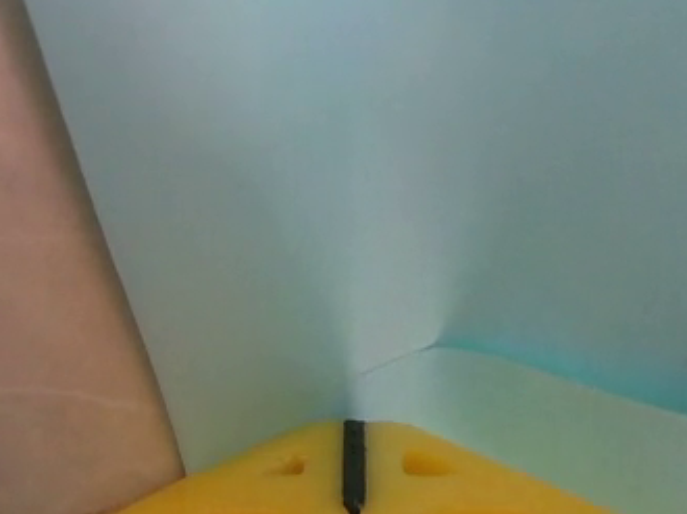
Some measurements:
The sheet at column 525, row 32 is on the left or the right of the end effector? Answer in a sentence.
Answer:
For the sheet at column 525, row 32, it's right.
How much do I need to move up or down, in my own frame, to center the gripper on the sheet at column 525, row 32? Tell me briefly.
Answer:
Looks like 47 mm up.
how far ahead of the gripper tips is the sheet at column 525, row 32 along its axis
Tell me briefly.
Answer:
About 13 mm.
